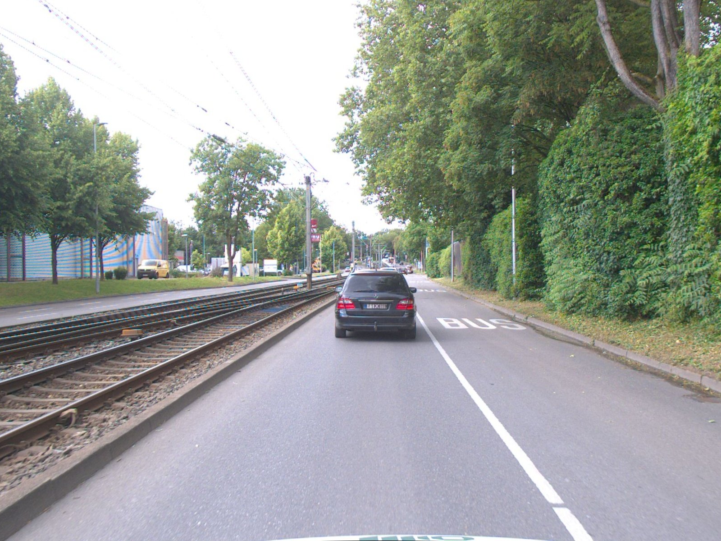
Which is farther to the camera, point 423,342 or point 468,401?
point 423,342

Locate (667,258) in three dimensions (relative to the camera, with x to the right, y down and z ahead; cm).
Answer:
(619, -23, 1451)

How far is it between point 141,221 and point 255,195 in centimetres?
1603

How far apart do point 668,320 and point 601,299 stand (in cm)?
303

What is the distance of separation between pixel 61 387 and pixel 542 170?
16.0 metres

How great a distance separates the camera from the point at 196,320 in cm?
2071

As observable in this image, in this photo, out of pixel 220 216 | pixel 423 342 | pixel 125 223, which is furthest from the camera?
pixel 220 216

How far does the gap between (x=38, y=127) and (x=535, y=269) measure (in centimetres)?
3042

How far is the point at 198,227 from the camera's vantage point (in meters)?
72.5

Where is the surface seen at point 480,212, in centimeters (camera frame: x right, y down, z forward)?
(690, -318, 4154)

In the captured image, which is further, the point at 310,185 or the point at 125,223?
the point at 125,223

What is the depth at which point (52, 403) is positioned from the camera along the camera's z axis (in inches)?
334

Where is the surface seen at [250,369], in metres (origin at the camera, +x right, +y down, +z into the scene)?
(-1.61, 1.39, 10.72)

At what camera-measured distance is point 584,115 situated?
58.0ft

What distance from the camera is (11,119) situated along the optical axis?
4171cm

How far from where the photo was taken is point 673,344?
12.0 meters

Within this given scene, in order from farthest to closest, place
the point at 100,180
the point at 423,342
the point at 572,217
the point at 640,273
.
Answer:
the point at 100,180
the point at 572,217
the point at 640,273
the point at 423,342

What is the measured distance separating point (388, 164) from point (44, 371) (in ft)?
90.3

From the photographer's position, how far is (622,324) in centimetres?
1613

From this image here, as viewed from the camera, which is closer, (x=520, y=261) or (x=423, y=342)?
(x=423, y=342)

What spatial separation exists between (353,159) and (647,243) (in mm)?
29134

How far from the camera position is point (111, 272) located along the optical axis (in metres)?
63.3

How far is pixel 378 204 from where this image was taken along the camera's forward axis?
43.1 meters
